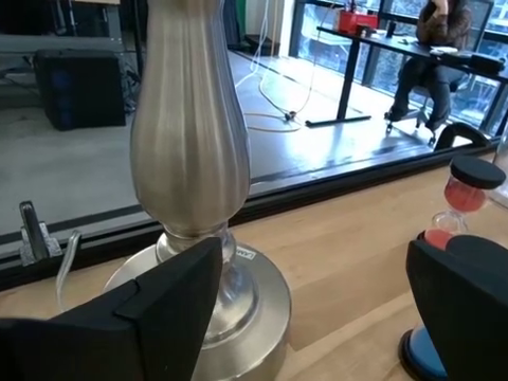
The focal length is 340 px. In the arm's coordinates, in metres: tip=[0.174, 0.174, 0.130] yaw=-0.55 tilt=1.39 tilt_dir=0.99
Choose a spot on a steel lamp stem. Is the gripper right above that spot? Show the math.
Steel lamp stem: pixel (188, 127)
Where the gripper would land: below the picture
Offset right in the picture: about -0.051 m
Offset up in the picture: about 0.051 m
Picture right, in the arm's axes = (cos(yaw), sin(yaw)) = (cos(-0.55), sin(-0.55)) = (0.853, -0.523)
Picture up, in the arm's axes = (-sin(yaw), cos(yaw)) = (0.523, 0.853)
Move = offset right * picture right + offset up * picture up = -0.051 * (0.853, -0.523) + 0.051 * (0.523, 0.853) = (-0.017, 0.070) m
Goal = tip + move = (0.174, 0.174) + (-0.017, 0.070) = (0.157, 0.244) m
Length of the move = sqrt((-0.017)^2 + 0.070^2) = 0.072 m
Lined up (within 0.02 m)? 0.072 >= 0.02, so no
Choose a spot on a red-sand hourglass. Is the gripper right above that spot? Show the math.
Red-sand hourglass: pixel (460, 198)
Where the gripper would land: below the picture
Offset right in the picture: about 0.160 m
Offset up in the picture: about 0.175 m
Picture right, in the arm's axes = (cos(yaw), sin(yaw)) = (cos(-0.55), sin(-0.55)) = (0.853, -0.523)
Picture up, in the arm's axes = (-sin(yaw), cos(yaw)) = (0.523, 0.853)
Move = offset right * picture right + offset up * picture up = 0.160 * (0.853, -0.523) + 0.175 * (0.523, 0.853) = (0.228, 0.066) m
Goal = tip + move = (0.174, 0.174) + (0.228, 0.066) = (0.402, 0.240) m
Length of the move = sqrt(0.228^2 + 0.066^2) = 0.237 m
Lined up (within 0.02 m)? 0.237 >= 0.02, so no
